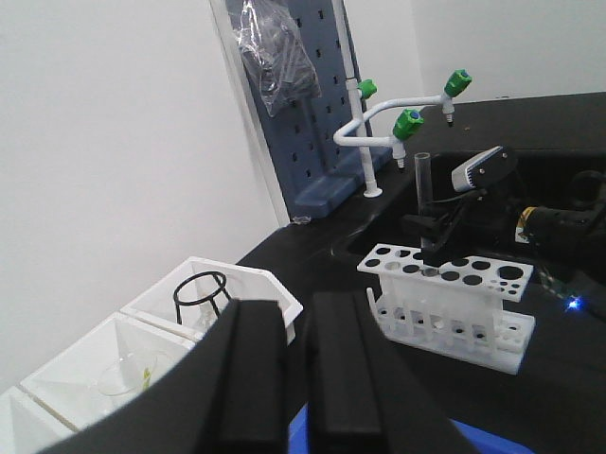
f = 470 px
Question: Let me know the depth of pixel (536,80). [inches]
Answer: 56.8 in

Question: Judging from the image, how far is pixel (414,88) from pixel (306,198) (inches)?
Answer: 29.7 in

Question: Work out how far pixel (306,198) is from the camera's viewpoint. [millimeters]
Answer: 1075 mm

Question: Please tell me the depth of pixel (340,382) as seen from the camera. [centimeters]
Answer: 8.1 cm

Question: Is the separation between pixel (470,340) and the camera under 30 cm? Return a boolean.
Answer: false

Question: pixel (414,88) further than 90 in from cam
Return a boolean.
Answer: false

